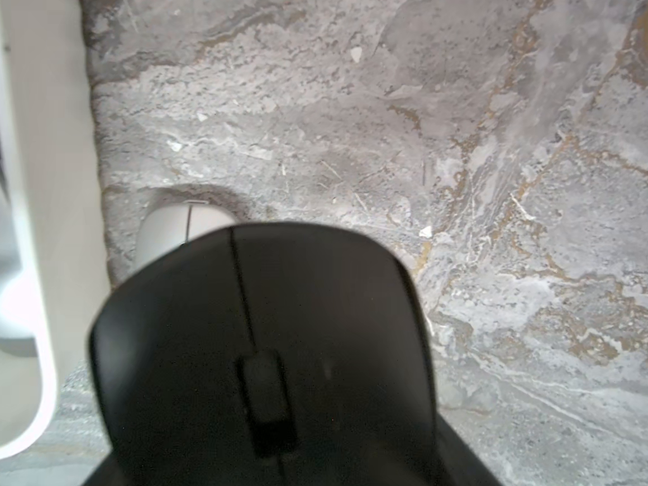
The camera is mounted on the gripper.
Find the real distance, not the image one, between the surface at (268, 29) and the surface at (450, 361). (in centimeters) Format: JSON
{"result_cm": 18.5}
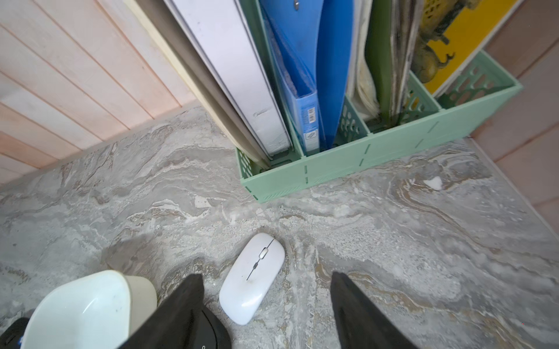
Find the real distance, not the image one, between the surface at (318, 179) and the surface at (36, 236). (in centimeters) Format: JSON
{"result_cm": 59.4}
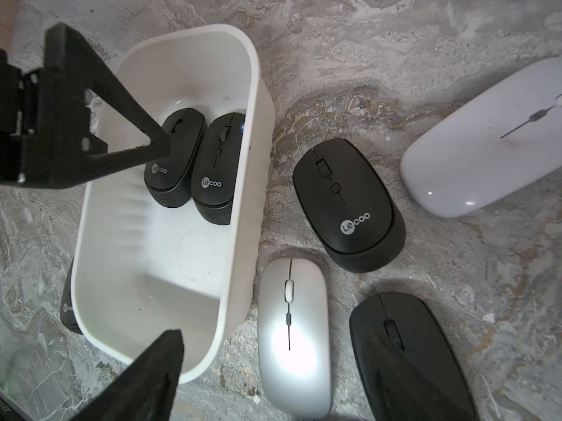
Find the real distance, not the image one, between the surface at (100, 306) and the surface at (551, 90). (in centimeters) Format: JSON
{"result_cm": 35.9}
